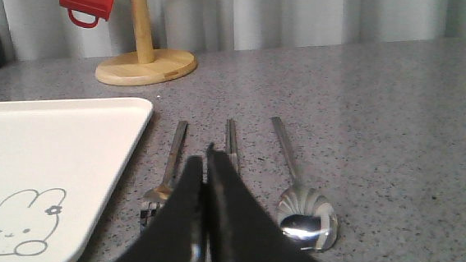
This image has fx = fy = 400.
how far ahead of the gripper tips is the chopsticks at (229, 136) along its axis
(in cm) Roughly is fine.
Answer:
Looks like 24 cm.
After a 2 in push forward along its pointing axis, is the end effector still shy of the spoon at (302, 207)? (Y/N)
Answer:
Y
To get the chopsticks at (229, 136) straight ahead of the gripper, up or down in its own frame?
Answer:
Shift down.
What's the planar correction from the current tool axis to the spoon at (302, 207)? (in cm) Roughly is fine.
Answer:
You'd move 6 cm to the right and 10 cm down.
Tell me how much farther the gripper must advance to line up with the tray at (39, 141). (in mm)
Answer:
Still 251 mm.
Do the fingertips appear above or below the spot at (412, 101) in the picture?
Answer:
In the picture, the fingertips are below the spot at (412, 101).
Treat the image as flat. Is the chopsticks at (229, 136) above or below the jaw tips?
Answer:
The chopsticks at (229, 136) appears above the jaw tips in the image.
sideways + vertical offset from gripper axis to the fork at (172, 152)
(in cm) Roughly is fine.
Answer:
To line the gripper up with the fork at (172, 152) in its own frame, it should move 3 cm to the left and 12 cm down.
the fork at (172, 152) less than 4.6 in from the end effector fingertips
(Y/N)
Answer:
N
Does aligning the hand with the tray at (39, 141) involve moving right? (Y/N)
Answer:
N
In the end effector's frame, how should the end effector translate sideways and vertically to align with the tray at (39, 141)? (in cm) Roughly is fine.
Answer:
Aligning the claw with the tray at (39, 141) in gripper coordinates takes 16 cm to the left and 13 cm down.
